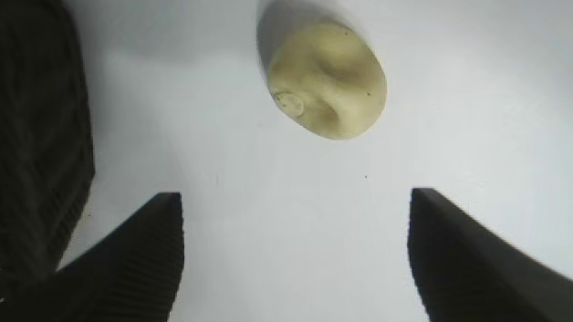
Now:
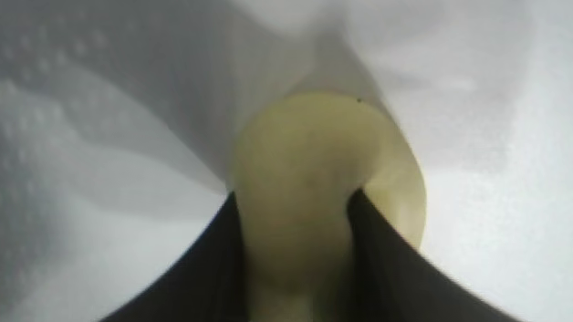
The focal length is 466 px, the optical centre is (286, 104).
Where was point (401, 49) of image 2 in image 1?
[376, 1]
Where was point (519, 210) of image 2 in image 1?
[439, 98]
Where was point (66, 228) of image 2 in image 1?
[179, 100]
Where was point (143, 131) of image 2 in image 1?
[232, 43]
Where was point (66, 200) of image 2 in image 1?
[182, 82]
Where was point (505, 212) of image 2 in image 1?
[431, 100]
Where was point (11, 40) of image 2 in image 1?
out of view
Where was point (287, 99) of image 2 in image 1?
[314, 26]
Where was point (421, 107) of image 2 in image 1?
[386, 35]
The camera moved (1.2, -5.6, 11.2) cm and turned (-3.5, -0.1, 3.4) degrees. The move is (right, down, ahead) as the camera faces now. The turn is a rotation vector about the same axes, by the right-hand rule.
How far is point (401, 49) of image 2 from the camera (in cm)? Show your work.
In image 1: (376, 1)
Lens distortion: small
Corrected for the turn = (376, 1) rotated by (3.5, 0.1, -3.4) degrees = (371, -35)
Parallax in y = -35 - 49 = -84 px
Pixels from centre = -35 - 104 = -139 px
Depth = (focal length * move down - pixels from centre * move ahead) / parallax = (466 * (-5.6) - (-139) * 11.2) / (-84) = (-2609.6 - (-1556.8)) / (-84) = -1052.8 / (-84) = 12.5 cm
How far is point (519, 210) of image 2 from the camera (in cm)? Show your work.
In image 1: (439, 98)
Lens distortion: small
Corrected for the turn = (439, 98) rotated by (3.5, 0.1, -3.4) degrees = (439, 60)
Parallax in y = 60 - 210 = -150 px
Pixels from centre = 60 - 104 = -44 px
Depth = (focal length * move down - pixels from centre * move ahead) / parallax = (466 * (-5.6) - (-44) * 11.2) / (-150) = (-2609.6 - (-492.8)) / (-150) = -2116.8 / (-150) = 14.1 cm
